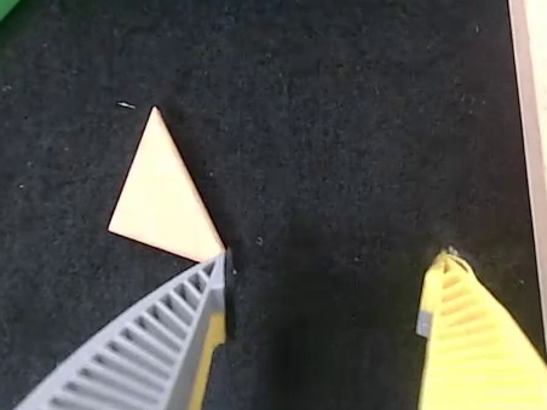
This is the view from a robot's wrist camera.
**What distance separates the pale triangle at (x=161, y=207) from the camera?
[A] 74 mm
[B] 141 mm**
B

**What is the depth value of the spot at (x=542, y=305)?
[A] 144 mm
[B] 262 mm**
A

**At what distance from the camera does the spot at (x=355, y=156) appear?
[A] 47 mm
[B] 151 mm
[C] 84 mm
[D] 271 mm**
B

